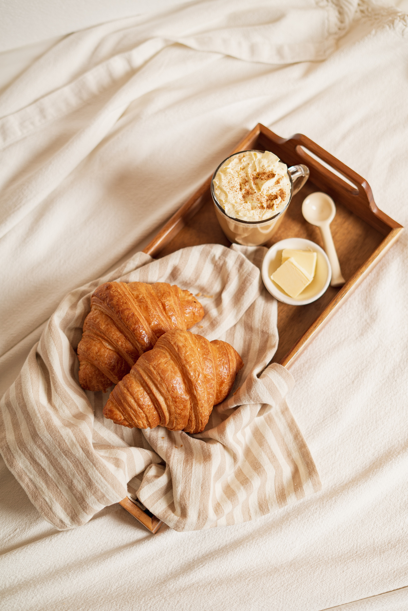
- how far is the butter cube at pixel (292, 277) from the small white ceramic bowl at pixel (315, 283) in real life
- 3 centimeters
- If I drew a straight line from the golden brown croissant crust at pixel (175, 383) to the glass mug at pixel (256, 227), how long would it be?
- 19 centimeters
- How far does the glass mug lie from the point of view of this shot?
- 54 centimeters
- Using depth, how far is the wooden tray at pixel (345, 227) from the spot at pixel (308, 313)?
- 12 centimeters
